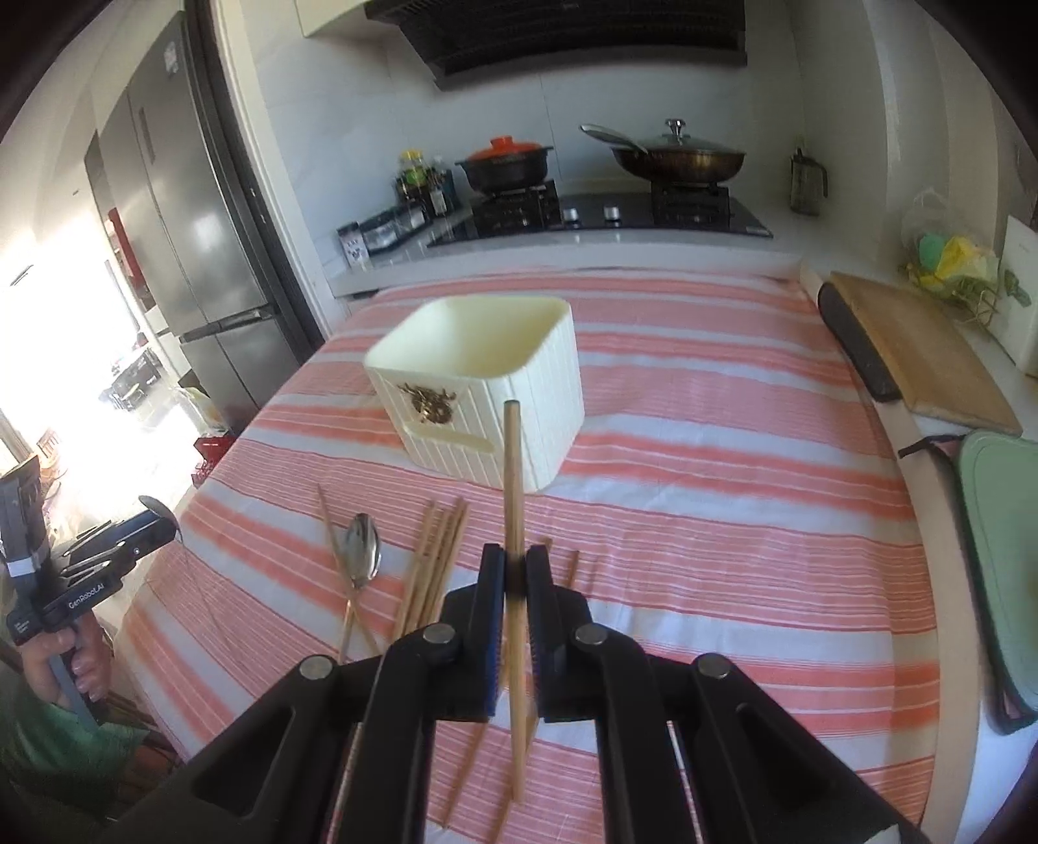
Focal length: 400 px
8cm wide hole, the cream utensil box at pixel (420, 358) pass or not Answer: No.
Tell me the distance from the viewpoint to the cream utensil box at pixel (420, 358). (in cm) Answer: 38.7cm.
